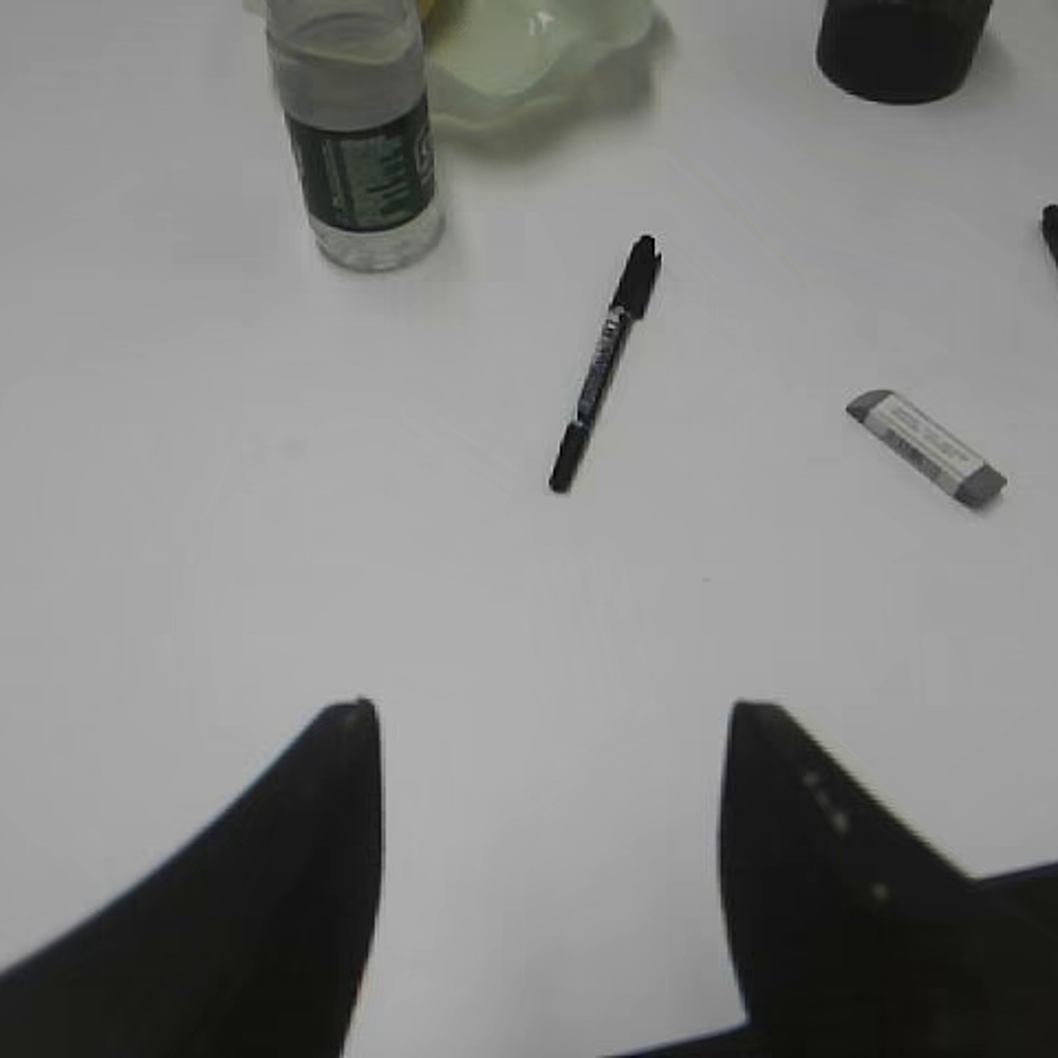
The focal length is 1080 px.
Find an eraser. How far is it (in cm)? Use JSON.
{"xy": [926, 444], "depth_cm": 41.8}
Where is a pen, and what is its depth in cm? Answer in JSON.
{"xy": [605, 360], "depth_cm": 44.7}
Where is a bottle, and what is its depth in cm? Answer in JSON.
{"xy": [360, 153], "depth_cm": 43.4}
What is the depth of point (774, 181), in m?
0.520
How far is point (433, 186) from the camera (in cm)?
47.8
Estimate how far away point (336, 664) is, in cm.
37.9
